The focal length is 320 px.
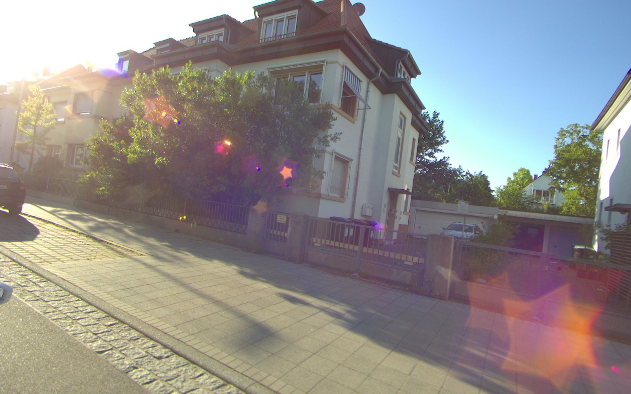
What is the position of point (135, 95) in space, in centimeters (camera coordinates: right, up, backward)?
(-558, 328, -1000)

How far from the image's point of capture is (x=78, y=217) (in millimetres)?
10889

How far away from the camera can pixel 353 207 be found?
13390mm

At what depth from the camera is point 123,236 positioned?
28.0ft

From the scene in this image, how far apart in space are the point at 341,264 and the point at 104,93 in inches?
740

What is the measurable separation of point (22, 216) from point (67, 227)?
8.42 ft

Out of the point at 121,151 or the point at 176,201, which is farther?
the point at 121,151

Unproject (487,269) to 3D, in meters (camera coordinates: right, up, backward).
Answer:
(4.49, -1.61, -8.50)

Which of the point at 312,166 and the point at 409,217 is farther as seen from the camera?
the point at 409,217

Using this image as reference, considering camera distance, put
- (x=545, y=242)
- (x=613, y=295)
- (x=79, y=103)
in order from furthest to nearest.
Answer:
(x=545, y=242) > (x=79, y=103) > (x=613, y=295)

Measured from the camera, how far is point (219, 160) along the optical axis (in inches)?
363

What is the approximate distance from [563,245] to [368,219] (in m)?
15.6

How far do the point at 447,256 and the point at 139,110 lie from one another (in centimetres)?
1007

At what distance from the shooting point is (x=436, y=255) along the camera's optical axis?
20.5ft

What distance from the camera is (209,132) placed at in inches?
360

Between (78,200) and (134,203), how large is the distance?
14.5 feet

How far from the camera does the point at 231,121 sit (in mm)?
9660

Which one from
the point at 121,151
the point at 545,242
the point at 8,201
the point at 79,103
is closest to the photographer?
the point at 8,201

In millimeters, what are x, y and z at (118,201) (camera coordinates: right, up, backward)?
(-7690, 160, -12575)

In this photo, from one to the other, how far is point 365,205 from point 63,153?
756 inches

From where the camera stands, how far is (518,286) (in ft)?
27.7

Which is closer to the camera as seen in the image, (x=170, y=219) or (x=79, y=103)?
(x=170, y=219)

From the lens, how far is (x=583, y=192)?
29.5 m
